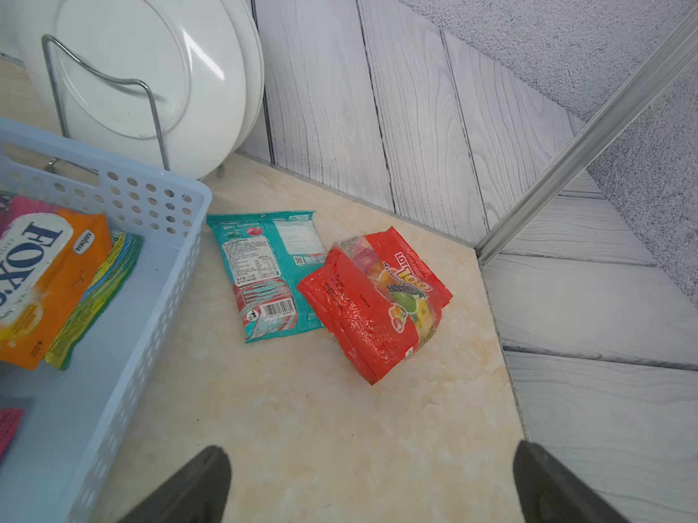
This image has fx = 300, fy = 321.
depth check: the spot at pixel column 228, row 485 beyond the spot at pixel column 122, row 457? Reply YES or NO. NO
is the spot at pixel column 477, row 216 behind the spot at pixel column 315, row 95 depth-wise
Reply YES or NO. YES
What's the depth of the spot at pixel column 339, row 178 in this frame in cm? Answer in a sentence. Seen from the camera, the spot at pixel column 339, row 178 lies at a depth of 52.0 centimeters.
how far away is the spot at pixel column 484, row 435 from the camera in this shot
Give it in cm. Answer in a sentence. From the viewpoint of this photo, the spot at pixel column 484, row 435 is 33.7 centimeters away.
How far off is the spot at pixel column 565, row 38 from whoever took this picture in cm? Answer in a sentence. The depth of the spot at pixel column 565, row 38 is 38.1 centimeters.
